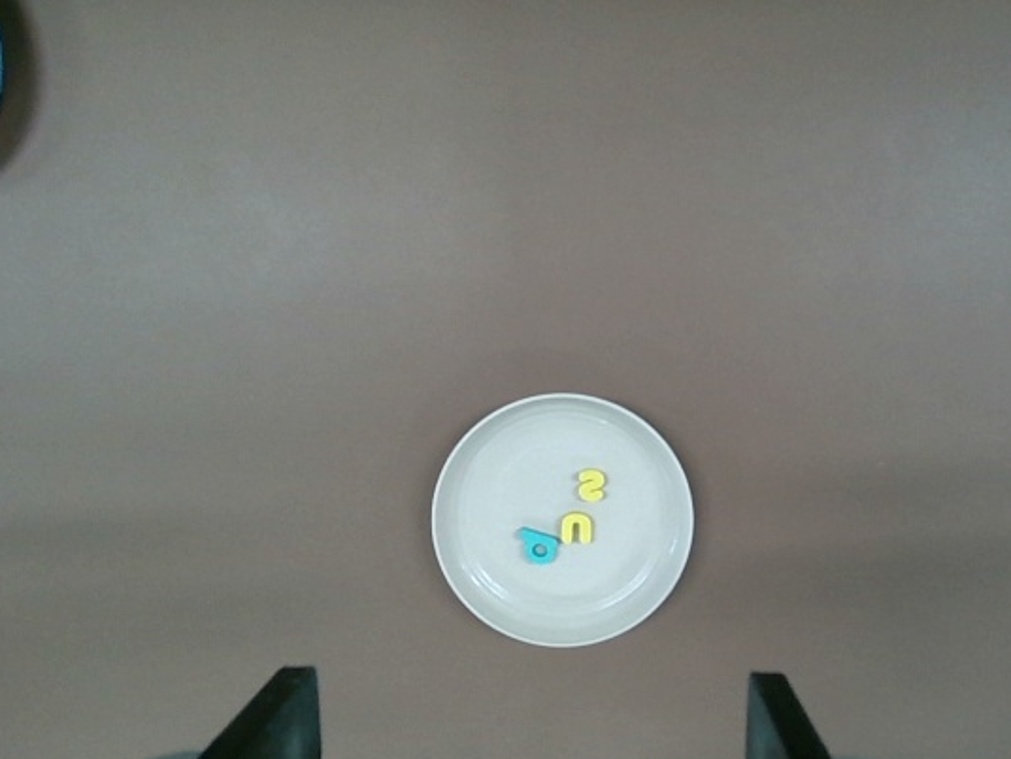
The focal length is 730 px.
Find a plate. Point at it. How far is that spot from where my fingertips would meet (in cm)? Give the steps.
Where the fingertips would meet: at (539, 688), depth ≈ 16.4 cm
Plate: at (564, 495), depth ≈ 56.9 cm
Forward = object depth − fingertip depth = 56.9 − 16.4 = 40.5 cm
Right of the fingertips ≈ -0.7 cm
Down from the fingertips ≈ -0.3 cm
Total distance = √(forward² + right² + down²) = √(40.5² + (-0.7)² + (-0.3)²) = 40.5 cm
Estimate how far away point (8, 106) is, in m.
0.534
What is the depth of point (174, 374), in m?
0.561
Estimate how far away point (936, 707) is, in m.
0.599
